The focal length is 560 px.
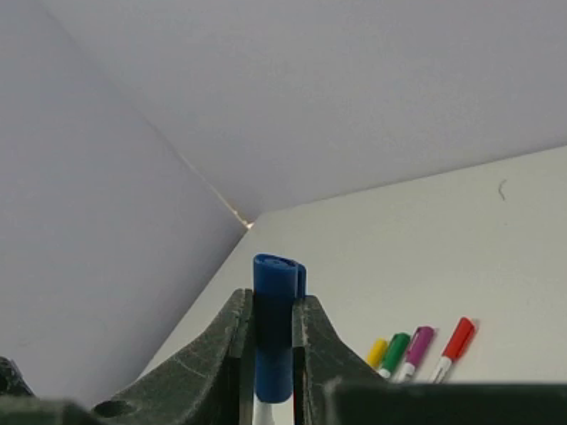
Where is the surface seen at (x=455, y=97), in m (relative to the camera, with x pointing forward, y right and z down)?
(0.618, 0.190, -0.127)

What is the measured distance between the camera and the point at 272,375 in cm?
14.8

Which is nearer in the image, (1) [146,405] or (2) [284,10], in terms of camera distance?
(1) [146,405]

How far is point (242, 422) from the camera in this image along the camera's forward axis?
111 mm

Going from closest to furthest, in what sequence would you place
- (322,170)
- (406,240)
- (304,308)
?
1. (304,308)
2. (406,240)
3. (322,170)

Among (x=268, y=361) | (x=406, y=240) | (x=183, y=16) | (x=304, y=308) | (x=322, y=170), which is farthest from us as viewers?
(x=322, y=170)

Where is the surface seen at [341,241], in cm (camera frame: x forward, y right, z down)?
(73.4, 7.6, 3.9)

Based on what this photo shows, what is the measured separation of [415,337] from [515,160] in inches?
10.01

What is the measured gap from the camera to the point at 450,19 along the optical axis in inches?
21.88

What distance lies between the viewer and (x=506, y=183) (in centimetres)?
60.1

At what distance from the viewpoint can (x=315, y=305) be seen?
0.132 m

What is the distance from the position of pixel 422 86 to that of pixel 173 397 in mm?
600

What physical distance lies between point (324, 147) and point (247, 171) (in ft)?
0.583

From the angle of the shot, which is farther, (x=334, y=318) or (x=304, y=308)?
(x=334, y=318)

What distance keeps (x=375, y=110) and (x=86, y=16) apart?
45.2 cm

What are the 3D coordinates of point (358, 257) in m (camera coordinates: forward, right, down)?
(0.677, 0.091, 0.055)

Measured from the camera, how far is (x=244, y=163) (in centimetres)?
90.2

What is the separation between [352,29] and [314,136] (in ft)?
0.609

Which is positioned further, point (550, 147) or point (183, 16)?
point (183, 16)

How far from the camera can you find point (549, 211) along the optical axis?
0.523 m

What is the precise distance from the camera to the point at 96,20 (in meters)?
0.825

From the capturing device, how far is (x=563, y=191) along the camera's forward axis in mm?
531

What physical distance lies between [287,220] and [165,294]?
234 millimetres
